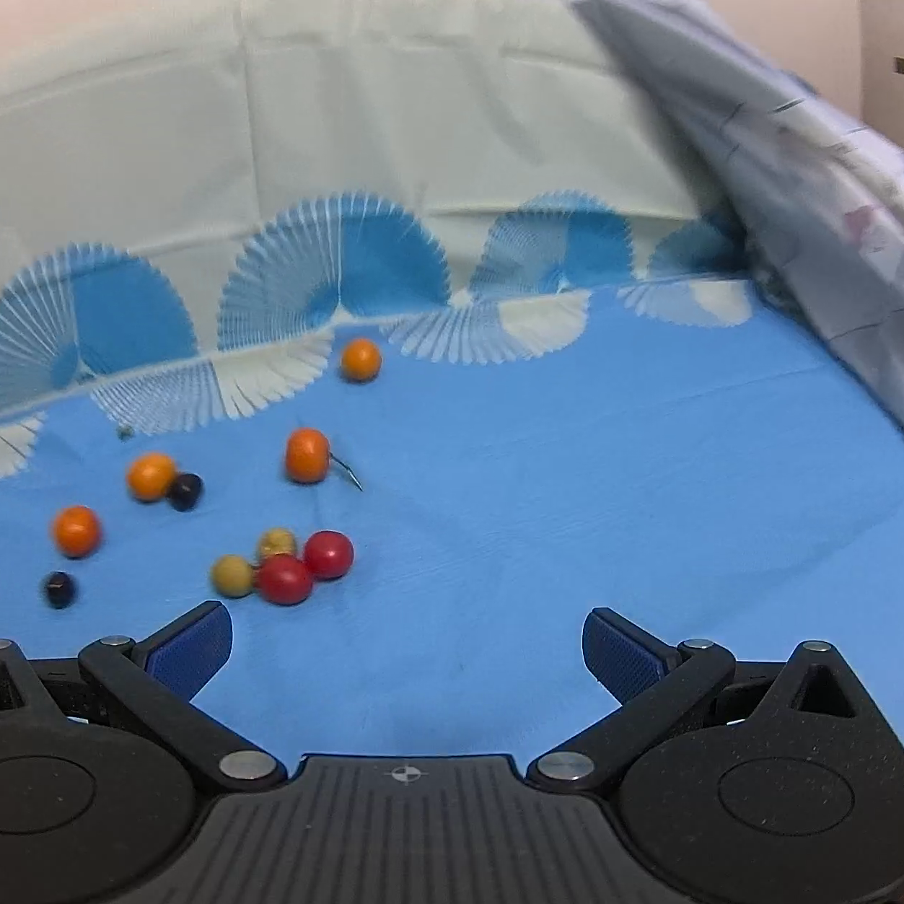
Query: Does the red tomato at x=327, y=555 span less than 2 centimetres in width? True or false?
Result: false
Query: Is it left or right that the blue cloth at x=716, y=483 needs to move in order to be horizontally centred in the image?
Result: left
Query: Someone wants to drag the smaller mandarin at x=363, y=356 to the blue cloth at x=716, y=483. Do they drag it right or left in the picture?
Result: right
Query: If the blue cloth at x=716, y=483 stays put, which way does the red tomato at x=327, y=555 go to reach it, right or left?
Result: right
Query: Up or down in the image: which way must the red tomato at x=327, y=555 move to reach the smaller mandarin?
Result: up
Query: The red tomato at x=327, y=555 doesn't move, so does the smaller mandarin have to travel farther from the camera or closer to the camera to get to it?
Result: closer
